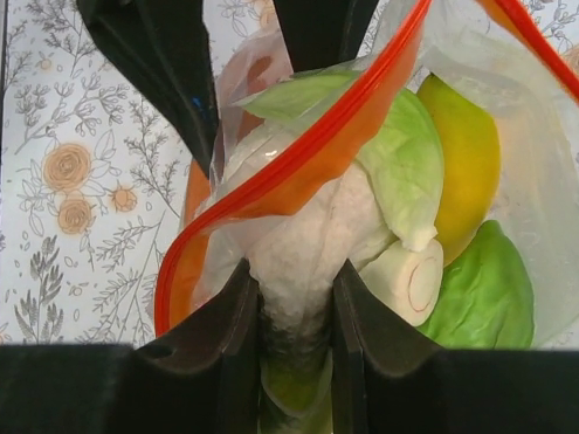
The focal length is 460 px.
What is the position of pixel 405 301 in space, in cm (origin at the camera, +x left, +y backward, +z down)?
(-3.3, -13.2, 2.4)

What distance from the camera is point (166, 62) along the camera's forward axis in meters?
0.146

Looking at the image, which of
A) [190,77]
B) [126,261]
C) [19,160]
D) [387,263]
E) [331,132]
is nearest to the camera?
[331,132]

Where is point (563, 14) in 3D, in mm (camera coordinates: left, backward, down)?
(-214, -345, -158)

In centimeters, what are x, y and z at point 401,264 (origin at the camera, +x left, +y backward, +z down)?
(-3.2, -13.1, 1.4)

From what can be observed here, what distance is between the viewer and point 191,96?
15.9 cm

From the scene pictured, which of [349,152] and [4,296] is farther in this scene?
[4,296]

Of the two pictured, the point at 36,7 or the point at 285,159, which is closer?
the point at 285,159

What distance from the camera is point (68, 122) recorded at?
1.212 ft

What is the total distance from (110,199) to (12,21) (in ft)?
0.638

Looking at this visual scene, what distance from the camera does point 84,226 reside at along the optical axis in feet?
1.140

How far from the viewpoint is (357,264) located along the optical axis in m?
0.131

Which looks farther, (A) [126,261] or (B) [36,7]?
(B) [36,7]

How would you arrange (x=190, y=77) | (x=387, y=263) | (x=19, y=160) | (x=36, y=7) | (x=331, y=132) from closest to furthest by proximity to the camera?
(x=331, y=132) < (x=387, y=263) < (x=190, y=77) < (x=19, y=160) < (x=36, y=7)

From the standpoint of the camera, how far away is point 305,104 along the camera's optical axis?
137 millimetres

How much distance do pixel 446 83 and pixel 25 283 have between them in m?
0.326

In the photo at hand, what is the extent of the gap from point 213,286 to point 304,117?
0.186ft

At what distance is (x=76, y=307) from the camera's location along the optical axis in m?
0.334

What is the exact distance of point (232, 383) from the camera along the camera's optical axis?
0.069 metres

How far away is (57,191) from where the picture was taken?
35.6 cm

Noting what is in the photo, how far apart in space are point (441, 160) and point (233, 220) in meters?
0.066

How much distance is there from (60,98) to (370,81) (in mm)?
344

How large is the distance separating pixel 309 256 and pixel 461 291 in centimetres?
6.7
